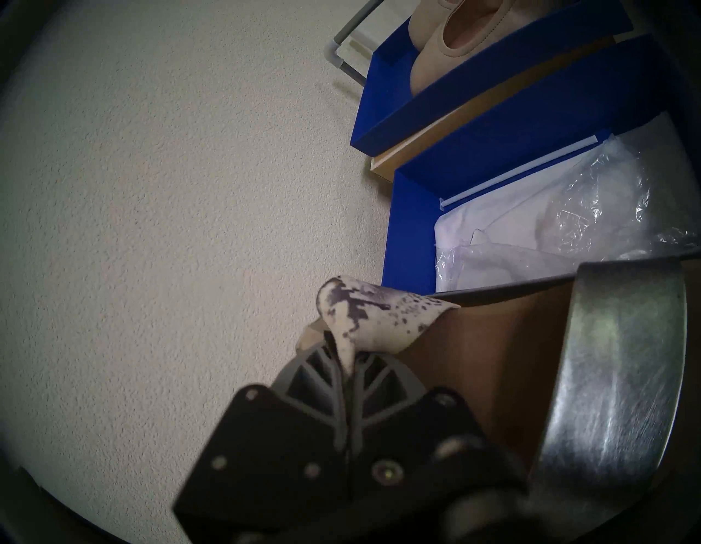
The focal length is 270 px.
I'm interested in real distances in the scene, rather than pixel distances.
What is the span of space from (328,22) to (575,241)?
1.807 ft

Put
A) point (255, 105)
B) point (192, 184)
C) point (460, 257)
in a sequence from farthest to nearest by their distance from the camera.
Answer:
point (255, 105)
point (460, 257)
point (192, 184)

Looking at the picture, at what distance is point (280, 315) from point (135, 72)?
0.315 m

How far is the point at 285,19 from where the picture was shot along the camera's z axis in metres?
0.371

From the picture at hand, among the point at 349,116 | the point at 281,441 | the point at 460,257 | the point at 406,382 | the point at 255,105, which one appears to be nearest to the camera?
the point at 281,441

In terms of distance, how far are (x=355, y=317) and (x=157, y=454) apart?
0.239m

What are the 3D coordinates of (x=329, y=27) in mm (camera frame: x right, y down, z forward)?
(-35, -450, 431)

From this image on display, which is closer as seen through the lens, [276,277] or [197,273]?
[197,273]

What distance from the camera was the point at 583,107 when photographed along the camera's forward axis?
0.575ft

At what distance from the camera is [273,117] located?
1.075ft

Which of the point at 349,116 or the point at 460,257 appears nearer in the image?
the point at 460,257

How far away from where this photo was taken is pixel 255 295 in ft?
0.902

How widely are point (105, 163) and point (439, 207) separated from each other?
37.8 cm

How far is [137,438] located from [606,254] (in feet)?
1.319

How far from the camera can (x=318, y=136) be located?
370mm

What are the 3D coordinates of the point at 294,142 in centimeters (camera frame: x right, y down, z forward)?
(-7.1, -16.9, 34.2)

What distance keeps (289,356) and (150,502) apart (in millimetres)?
192

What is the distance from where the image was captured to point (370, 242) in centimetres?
39.2

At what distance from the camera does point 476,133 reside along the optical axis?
242 mm

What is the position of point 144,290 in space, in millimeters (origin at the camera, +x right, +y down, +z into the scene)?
(-179, 18, 213)

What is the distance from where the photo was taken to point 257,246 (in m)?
0.286

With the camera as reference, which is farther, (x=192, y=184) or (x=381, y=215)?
(x=381, y=215)

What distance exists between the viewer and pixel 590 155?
194mm
